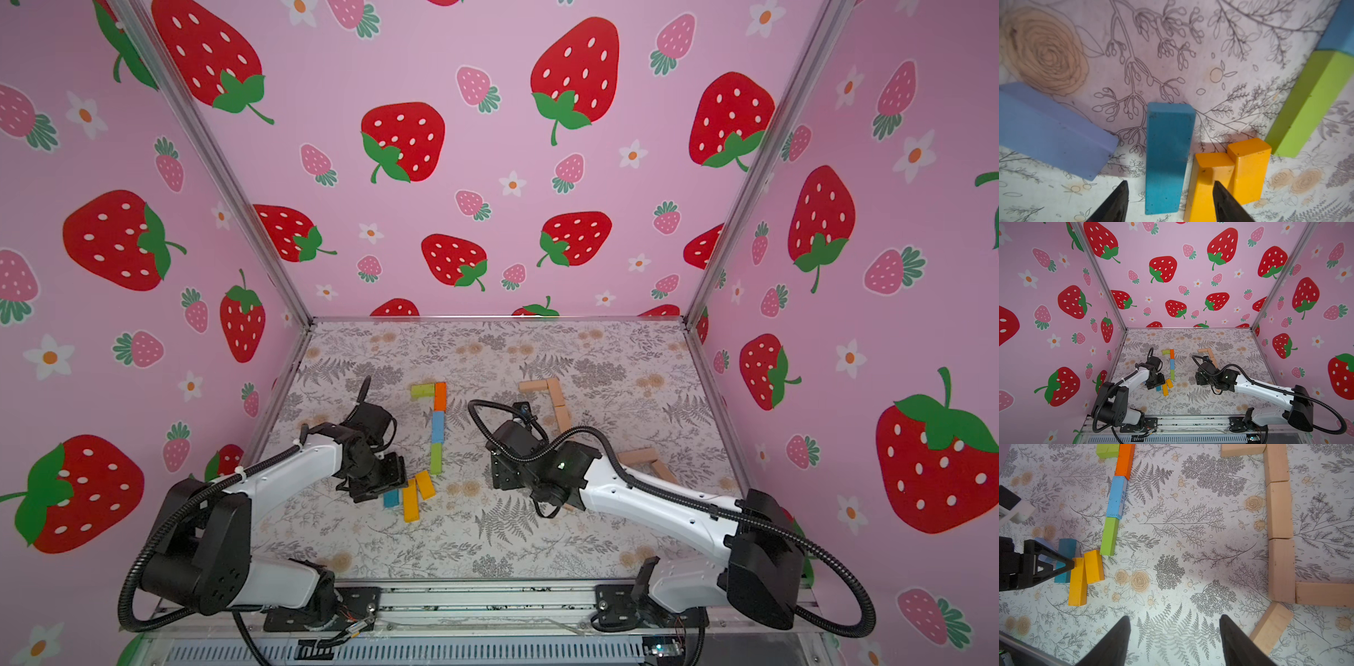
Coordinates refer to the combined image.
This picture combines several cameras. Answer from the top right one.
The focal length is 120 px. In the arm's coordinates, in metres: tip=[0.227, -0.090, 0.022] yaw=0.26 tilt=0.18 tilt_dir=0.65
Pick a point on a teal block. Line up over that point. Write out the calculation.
Teal block: pixel (1167, 150)
Where the gripper would land: (1171, 185)
Error right in the image ≈ -0.003 m
Error up in the image ≈ 0.032 m
Image right, in the arm's axes = (cos(yaw), sin(yaw)) = (cos(0.26), sin(0.26)) = (0.966, 0.257)
Image up, in the arm's axes = (-sin(yaw), cos(yaw)) = (-0.257, 0.966)
Move = error right * image right + error up * image up = -0.003 * (0.966, 0.257) + 0.032 * (-0.257, 0.966) = (-0.011, 0.030) m
Goal = tip + move = (0.227, -0.090) + (-0.011, 0.030) = (0.216, -0.060) m
Distance to move = sqrt((-0.011)^2 + 0.030^2) = 0.032 m
Lined up before moving (within 0.02 m)? 0.032 >= 0.02, so no
